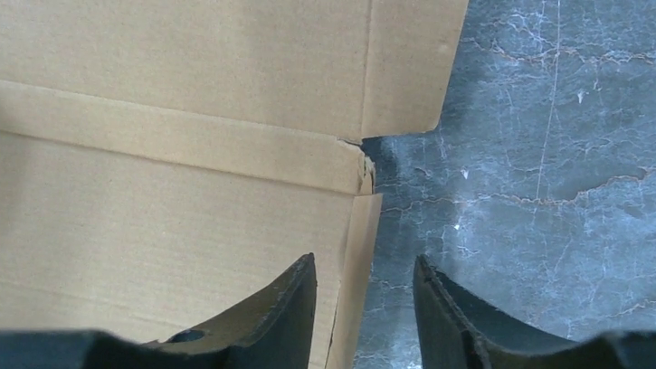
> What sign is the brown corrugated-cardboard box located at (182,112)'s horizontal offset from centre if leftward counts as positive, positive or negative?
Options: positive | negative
positive
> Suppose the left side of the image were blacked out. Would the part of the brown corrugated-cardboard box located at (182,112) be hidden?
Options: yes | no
yes
